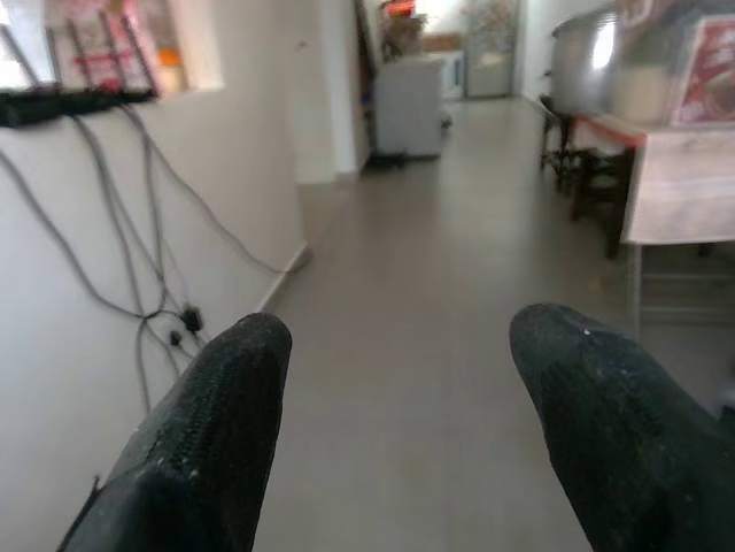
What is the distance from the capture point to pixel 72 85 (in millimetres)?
906

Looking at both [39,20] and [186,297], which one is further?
[186,297]

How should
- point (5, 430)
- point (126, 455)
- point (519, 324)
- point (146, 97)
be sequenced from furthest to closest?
point (146, 97)
point (5, 430)
point (519, 324)
point (126, 455)

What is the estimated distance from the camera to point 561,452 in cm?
7.8

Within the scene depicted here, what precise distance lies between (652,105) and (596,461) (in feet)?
3.444

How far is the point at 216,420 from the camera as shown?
66 mm

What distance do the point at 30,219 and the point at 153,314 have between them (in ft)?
1.119

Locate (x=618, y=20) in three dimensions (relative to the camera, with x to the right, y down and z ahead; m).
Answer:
(0.517, -0.542, 0.977)

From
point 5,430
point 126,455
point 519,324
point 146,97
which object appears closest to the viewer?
point 126,455

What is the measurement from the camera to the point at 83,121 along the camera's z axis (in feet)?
2.671

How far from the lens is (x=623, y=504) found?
63 mm

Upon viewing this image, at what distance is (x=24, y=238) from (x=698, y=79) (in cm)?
117.6

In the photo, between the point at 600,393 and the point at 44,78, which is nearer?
the point at 600,393

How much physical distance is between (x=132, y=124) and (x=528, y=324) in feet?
3.396

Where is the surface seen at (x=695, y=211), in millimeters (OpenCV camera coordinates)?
(629, -128, 906)

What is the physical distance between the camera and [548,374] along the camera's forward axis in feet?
0.272

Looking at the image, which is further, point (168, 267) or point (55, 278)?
point (168, 267)

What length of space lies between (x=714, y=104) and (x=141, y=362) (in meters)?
1.227

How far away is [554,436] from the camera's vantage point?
8.1 centimetres

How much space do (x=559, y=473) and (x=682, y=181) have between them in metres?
1.006

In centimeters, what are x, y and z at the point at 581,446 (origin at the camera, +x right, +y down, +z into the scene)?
(3.2, 2.6, 7.2)

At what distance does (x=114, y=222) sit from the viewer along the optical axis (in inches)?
35.07

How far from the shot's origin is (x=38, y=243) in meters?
0.732
